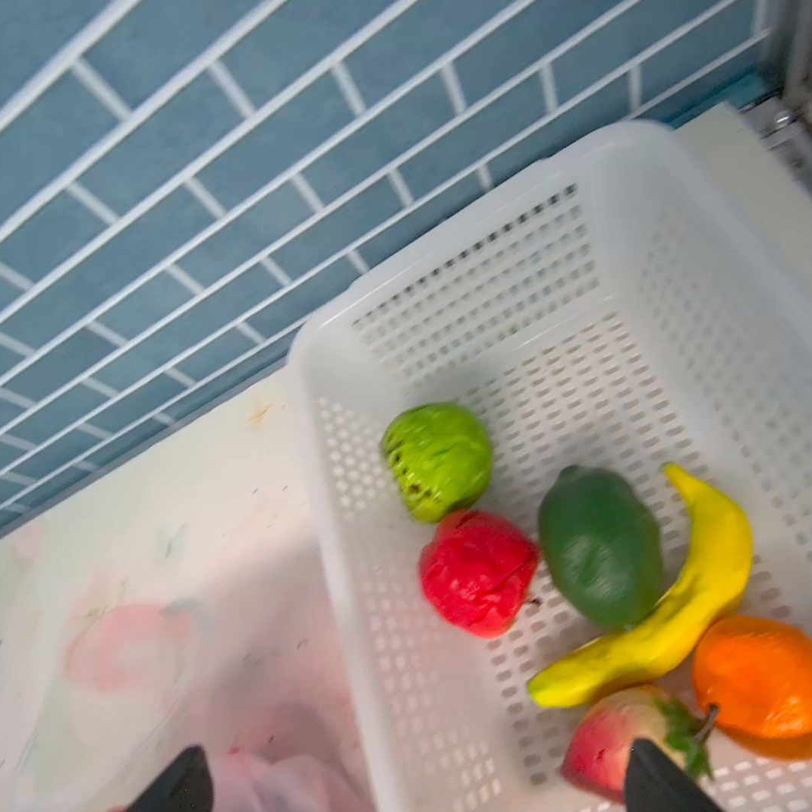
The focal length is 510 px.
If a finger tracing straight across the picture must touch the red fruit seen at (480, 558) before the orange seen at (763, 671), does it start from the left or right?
left

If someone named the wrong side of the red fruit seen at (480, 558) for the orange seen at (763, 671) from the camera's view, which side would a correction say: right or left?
right

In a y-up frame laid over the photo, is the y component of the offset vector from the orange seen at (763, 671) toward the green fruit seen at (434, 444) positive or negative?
positive

